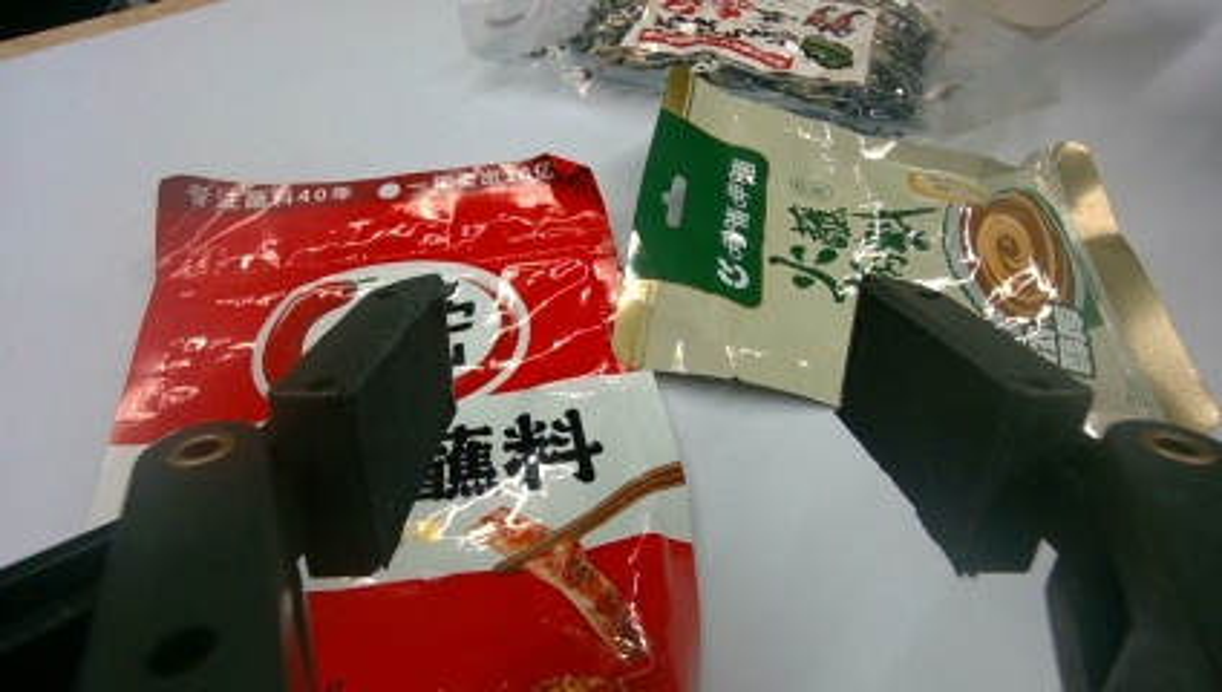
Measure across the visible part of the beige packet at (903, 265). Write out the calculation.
Physical span ≈ 17.5 cm
Opposite edges: (635, 214), (1165, 315)
Apparent span = √((1165 − 635)² + (315 − 214)²) = 540 px
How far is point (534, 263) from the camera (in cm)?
22.2
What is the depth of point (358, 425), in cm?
7.6
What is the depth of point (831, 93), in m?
0.280
